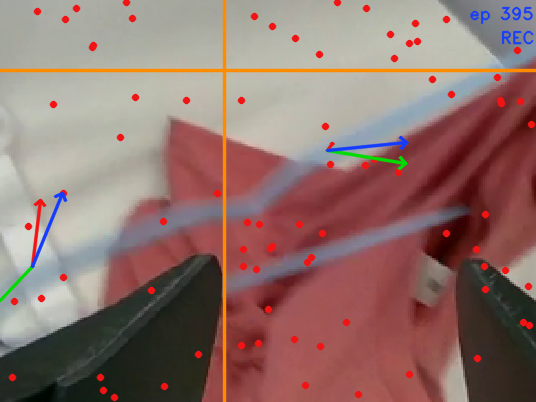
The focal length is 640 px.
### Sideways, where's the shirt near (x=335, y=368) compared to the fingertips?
0.8 centimetres to the left

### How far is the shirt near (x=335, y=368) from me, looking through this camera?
roughly 35.7 centimetres

